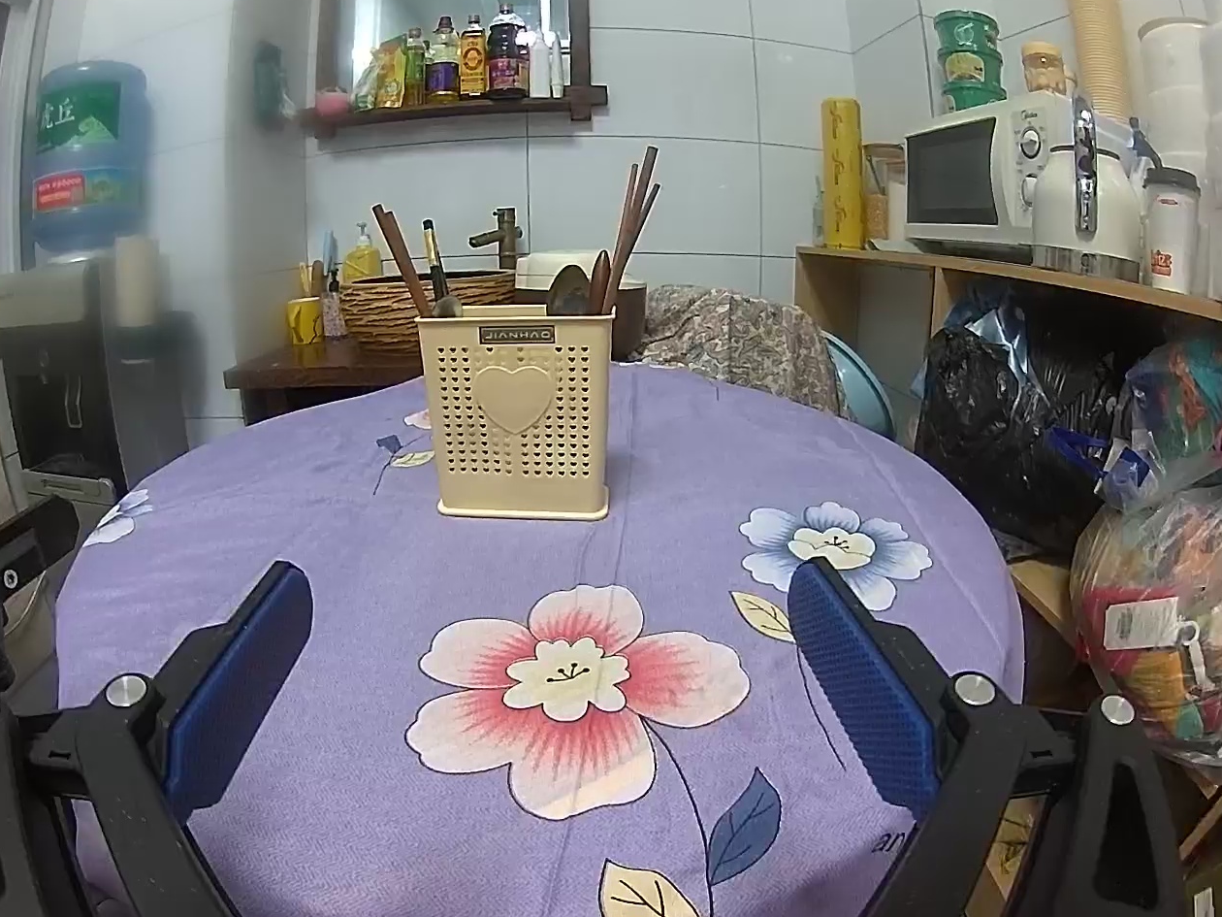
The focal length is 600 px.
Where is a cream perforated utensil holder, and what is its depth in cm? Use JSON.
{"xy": [512, 378], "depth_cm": 41.5}
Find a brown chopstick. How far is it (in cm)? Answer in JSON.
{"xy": [394, 243], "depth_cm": 41.5}
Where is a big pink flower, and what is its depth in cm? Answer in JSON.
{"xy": [556, 699], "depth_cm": 25.8}
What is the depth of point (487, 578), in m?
0.364
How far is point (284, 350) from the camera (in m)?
1.237
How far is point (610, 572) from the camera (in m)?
0.368
